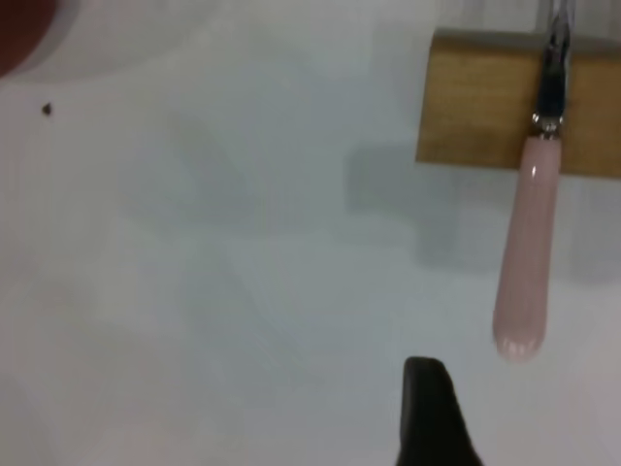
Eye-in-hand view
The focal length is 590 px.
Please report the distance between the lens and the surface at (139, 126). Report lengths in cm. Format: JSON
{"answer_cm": 22}

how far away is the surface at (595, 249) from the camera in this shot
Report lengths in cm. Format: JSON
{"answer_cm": 20}

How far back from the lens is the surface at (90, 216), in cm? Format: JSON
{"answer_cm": 24}

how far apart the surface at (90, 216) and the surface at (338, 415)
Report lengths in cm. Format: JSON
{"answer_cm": 13}

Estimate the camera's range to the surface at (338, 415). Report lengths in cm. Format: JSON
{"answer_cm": 25}

